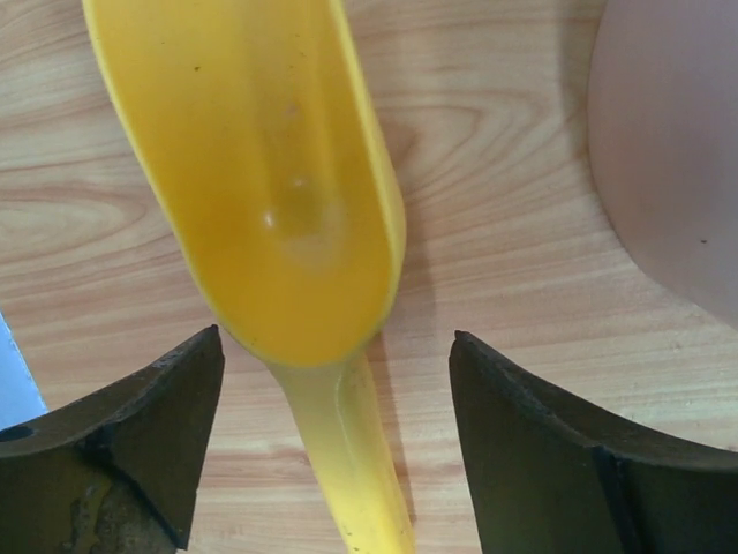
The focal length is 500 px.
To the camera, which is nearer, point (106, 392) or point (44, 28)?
point (106, 392)

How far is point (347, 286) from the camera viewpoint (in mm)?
128

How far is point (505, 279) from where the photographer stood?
161 millimetres

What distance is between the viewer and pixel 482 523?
11.5 centimetres

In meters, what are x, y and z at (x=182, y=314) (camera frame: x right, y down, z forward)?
(-0.070, 0.014, 0.182)

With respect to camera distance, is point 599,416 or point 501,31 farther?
point 501,31

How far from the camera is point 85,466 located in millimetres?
64

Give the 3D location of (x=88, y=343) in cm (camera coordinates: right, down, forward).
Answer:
(-11.3, 2.7, 19.3)

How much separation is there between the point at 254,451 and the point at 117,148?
12.7 centimetres

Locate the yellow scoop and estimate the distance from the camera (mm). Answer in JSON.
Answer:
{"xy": [270, 196], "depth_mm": 123}

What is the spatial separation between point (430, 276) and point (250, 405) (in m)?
0.089

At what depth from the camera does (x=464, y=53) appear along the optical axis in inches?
5.50

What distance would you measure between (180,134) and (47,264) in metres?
0.110

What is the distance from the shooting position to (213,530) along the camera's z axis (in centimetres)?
22.2

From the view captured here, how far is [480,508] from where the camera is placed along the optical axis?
0.118 meters

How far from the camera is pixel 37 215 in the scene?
6.89 inches

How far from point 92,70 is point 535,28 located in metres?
0.134

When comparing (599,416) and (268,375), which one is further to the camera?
(268,375)
